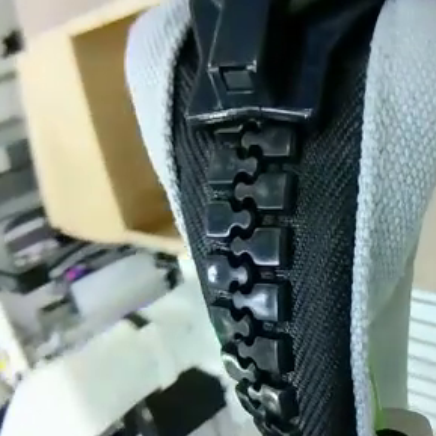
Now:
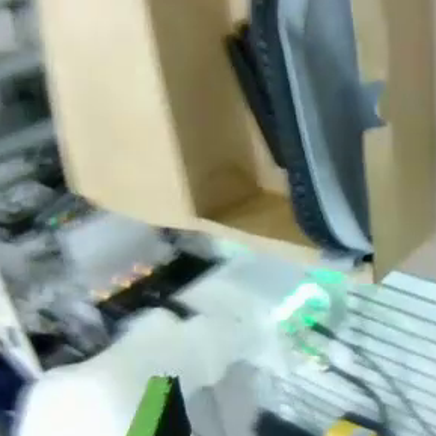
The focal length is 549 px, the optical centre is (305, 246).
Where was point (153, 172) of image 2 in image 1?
[97, 200]
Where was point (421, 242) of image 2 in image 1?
hidden
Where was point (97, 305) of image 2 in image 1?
hidden
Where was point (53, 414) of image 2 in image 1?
[29, 402]
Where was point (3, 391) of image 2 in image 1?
out of view
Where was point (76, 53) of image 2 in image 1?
[41, 112]
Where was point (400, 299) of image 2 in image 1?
hidden
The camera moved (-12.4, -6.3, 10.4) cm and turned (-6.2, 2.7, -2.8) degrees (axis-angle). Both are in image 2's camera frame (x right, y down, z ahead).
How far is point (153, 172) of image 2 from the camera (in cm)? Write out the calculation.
Same point in image 1: (97, 200)
Lens distortion: too large to triangulate
Depth by eye: about 46.1 cm
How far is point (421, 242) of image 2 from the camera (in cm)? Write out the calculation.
Same point in image 1: hidden, so can't triangulate
Depth by eye: about 39.5 cm
